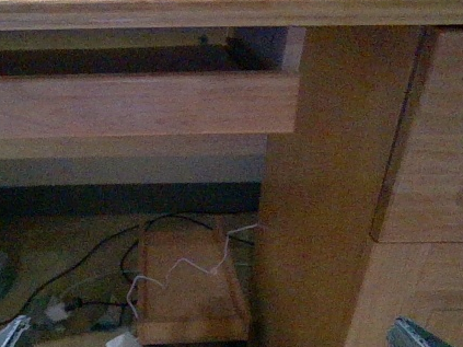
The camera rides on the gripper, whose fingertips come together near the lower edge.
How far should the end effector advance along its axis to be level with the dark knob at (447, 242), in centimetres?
29.9
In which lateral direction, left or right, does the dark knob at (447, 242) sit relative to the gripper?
right
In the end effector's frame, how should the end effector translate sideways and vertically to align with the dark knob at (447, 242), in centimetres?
right by 26.8, then down by 15.4
